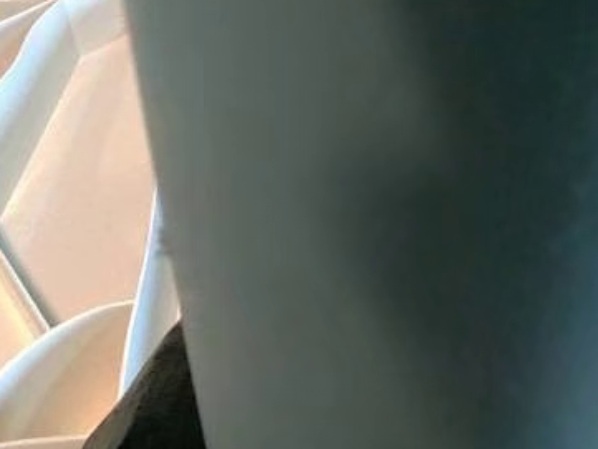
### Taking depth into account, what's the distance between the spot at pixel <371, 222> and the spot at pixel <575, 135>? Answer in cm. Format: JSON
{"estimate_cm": 1.5}

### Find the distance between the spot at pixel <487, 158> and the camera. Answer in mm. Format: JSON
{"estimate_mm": 45}

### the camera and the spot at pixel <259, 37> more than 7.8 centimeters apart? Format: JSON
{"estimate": false}

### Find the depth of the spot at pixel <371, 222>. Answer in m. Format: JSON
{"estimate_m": 0.050}

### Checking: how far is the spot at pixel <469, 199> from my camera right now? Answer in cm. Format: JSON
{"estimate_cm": 4.7}

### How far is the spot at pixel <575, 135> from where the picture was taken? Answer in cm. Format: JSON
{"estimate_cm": 4.4}

